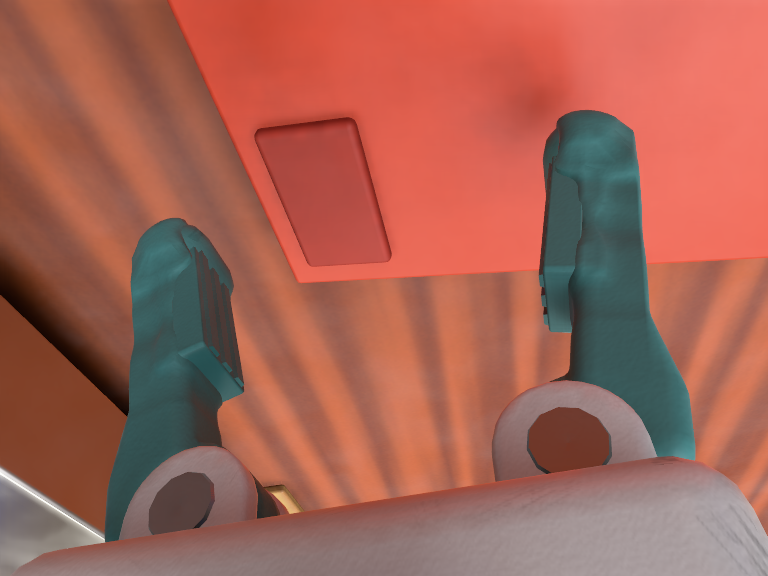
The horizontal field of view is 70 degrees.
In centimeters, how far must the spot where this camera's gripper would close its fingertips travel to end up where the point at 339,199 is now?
3.0

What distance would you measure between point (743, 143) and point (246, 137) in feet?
0.39

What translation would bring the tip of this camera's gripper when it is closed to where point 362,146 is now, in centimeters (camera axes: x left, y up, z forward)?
(0.3, 1.8, 1.8)

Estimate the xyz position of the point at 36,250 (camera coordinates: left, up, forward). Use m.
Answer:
(0.128, 0.014, 0.202)

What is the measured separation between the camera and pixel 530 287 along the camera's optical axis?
0.23m

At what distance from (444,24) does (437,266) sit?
0.07 metres

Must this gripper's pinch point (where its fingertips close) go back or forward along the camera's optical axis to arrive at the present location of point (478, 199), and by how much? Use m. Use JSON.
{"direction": "forward", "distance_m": 0.026}

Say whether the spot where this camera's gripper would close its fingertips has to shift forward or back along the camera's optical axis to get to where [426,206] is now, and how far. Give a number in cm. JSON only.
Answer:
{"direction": "forward", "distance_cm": 3.0}

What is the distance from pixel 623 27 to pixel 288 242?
0.341ft

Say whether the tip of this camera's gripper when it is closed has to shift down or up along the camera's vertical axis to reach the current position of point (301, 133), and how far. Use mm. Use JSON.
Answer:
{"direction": "up", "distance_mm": 20}

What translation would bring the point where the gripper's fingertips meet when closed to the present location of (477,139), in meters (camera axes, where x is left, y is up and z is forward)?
(-0.025, 0.018, 0.012)

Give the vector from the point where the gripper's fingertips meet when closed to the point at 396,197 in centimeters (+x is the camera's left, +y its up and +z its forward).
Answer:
(-0.6, 0.7, 2.9)

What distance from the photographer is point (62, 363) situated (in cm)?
21.1

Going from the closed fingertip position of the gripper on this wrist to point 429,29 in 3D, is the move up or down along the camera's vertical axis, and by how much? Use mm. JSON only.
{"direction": "up", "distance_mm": 37}

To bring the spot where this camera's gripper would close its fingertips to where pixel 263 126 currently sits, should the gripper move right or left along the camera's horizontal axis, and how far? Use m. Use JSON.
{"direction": "left", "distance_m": 0.028}

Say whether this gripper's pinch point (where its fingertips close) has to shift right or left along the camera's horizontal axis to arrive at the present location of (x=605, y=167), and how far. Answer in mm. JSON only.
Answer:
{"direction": "right", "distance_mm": 41}

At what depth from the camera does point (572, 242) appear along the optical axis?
0.284 feet

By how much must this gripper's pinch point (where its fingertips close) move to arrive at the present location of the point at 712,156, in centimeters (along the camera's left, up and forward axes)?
(-8.0, 1.3, 0.8)

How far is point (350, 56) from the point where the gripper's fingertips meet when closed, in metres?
0.03

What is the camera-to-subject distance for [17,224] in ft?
0.63
